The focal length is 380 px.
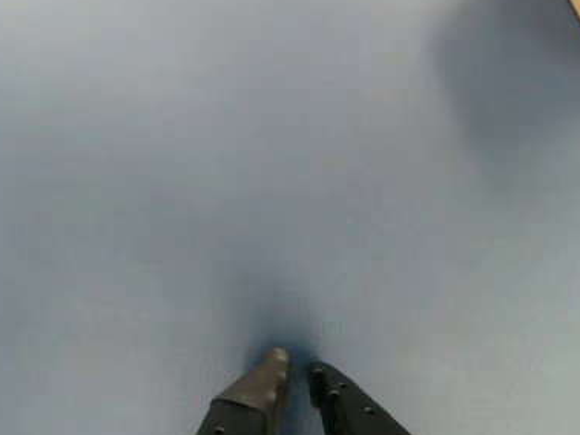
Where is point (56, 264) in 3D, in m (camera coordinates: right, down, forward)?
(-0.076, 0.015, 0.113)

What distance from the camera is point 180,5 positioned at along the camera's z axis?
12.2 centimetres

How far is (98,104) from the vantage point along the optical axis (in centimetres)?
11.7

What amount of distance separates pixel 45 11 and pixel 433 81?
0.427 ft

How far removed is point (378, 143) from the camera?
0.412ft

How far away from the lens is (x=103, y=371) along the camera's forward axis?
11.3 centimetres

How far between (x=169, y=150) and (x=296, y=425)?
0.315ft

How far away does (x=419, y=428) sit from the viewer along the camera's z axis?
0.12 meters

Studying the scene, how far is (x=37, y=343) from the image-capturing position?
0.11 metres

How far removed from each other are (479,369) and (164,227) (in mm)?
108

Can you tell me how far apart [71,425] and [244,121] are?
113 millimetres

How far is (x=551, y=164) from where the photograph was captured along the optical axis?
0.429 ft

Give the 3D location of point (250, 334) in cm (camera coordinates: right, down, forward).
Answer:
(-1.3, 3.8, 11.9)

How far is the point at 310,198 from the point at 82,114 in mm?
80

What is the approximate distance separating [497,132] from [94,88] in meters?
0.13

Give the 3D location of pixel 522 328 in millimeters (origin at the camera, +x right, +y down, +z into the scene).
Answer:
(71, 35, 127)

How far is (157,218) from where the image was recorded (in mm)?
117

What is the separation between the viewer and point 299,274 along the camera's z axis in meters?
0.12
